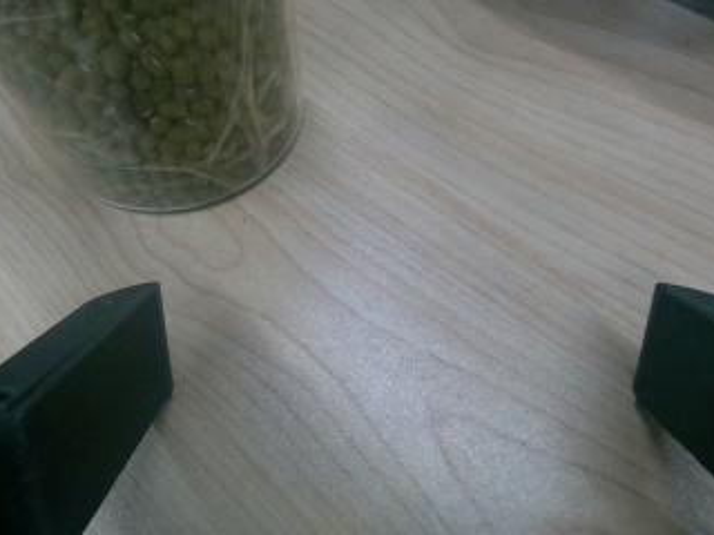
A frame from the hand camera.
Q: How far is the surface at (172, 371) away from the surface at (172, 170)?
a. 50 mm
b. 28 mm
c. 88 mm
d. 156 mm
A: a. 50 mm
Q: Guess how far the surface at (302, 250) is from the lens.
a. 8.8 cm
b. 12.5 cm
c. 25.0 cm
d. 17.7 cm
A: b. 12.5 cm
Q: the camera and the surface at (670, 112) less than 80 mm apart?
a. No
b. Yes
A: a. No
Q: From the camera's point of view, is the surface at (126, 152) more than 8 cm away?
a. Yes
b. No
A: a. Yes
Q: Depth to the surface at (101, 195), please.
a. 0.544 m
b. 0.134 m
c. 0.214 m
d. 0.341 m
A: b. 0.134 m
